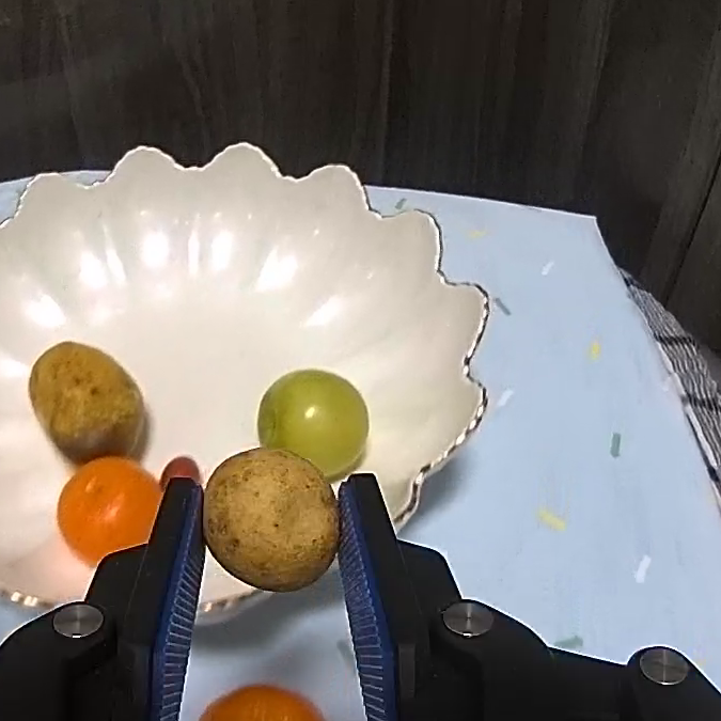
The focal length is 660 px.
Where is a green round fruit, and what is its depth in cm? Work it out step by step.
Pixel: (310, 413)
Edges: (266, 393), (365, 443)
Apparent size = √((365 - 266)² + (443 - 393)²) = 111 px
Real size ≈ 4.6 cm
Depth = focal length · real size / apparent size = 660 · 4.6 / 111 = 27.4 cm
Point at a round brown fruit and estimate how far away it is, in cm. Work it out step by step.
Pixel: (268, 500)
Edges: (271, 450), (271, 590)
Apparent size = 590 - 450 = 140 px
Real size ≈ 2.5 cm
Depth = focal length · real size / apparent size = 660 · 2.5 / 140 = 11.8 cm
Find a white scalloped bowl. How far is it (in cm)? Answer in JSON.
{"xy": [233, 273], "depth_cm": 38.0}
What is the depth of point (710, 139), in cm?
34.3
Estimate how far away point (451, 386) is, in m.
0.268
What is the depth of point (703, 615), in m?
0.216
